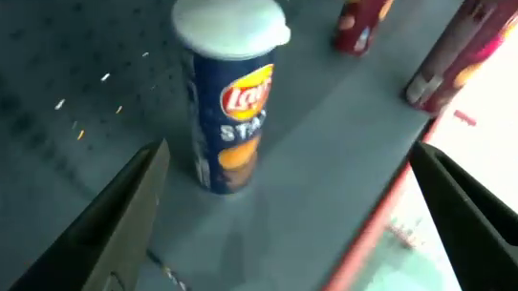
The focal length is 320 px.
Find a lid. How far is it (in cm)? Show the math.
Location: (228, 19)
Edges: (174, 23), (285, 23)
Size in the image = 285 - 174 = 111 px
Physical size: about 7.1 cm
Depth = focal length * physical size / size in the image = 320 * 7.1 / 111 = 20.5 cm
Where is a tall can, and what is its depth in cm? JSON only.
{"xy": [494, 7], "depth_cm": 33.7}
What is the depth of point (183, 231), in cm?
34.2
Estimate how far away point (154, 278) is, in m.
0.315
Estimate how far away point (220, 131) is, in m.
0.257
